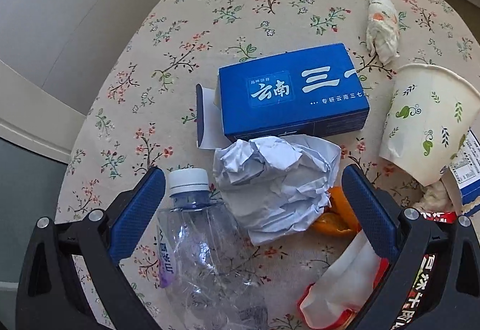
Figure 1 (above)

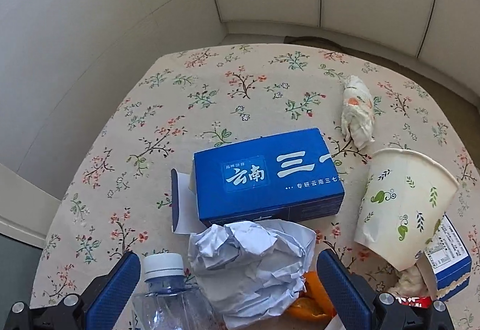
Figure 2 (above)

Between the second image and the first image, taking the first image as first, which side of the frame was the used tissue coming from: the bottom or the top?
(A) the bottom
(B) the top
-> B
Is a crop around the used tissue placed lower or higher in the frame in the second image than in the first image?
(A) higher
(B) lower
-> B
